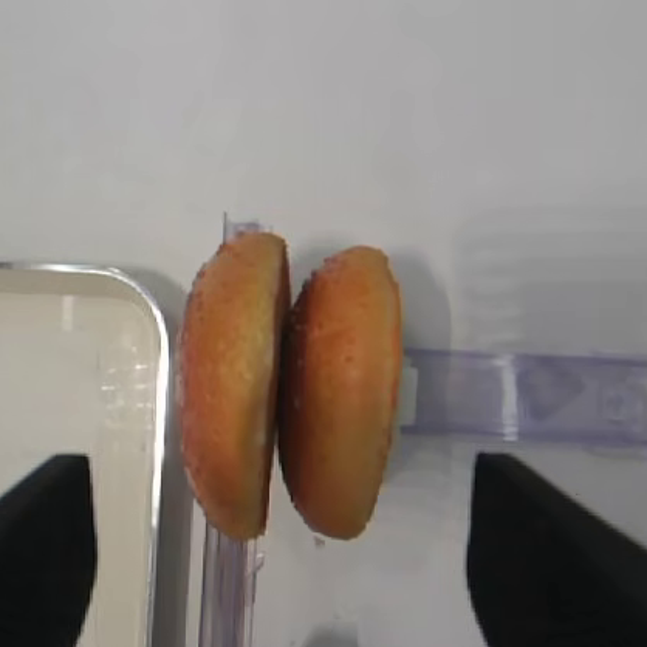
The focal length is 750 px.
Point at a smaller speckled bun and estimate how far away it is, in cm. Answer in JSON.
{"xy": [342, 349], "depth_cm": 20.8}
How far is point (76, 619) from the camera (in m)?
0.113
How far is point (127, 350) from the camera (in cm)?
30.9
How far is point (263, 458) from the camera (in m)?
0.198
